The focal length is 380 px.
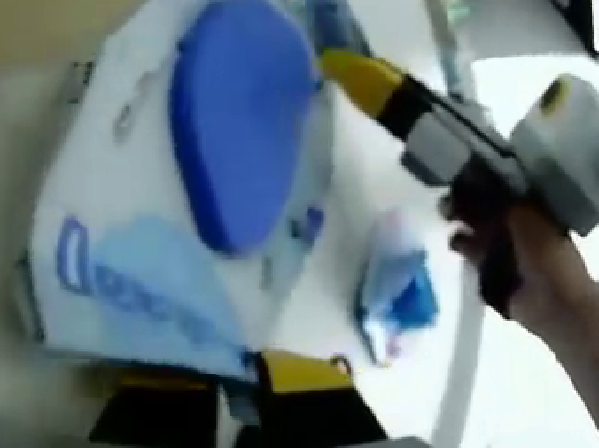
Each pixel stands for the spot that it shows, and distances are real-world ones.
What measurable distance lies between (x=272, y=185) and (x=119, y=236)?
7.0 cm

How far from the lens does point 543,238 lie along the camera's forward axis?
17.5 cm

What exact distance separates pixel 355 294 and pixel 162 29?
0.22 m

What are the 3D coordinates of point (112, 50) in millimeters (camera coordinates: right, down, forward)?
(-44, -42, 76)

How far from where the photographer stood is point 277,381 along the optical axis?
97mm

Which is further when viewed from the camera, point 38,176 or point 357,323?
point 357,323

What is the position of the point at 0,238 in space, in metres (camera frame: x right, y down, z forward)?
(-0.064, 0.004, 0.063)

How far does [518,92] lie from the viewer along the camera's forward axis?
345.1 centimetres

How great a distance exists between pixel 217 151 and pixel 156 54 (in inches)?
1.34

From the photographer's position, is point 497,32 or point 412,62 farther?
point 497,32

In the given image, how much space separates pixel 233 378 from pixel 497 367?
2.61 metres

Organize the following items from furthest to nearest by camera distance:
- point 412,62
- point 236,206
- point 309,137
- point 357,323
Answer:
point 412,62 > point 357,323 > point 309,137 > point 236,206

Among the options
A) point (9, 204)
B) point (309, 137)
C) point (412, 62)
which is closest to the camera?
point (9, 204)

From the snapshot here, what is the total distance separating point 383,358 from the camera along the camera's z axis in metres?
0.34

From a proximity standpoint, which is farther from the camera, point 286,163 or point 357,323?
point 357,323

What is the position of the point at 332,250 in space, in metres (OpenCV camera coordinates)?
(0.020, 0.016, 0.223)

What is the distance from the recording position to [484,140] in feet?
0.70

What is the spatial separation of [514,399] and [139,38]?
264.7 cm

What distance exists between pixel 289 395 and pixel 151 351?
1.46 inches

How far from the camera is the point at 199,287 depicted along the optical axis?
10.3cm

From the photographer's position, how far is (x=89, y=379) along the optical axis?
8.3cm

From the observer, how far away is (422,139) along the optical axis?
180 millimetres

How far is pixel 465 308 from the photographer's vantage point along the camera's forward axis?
2468 millimetres
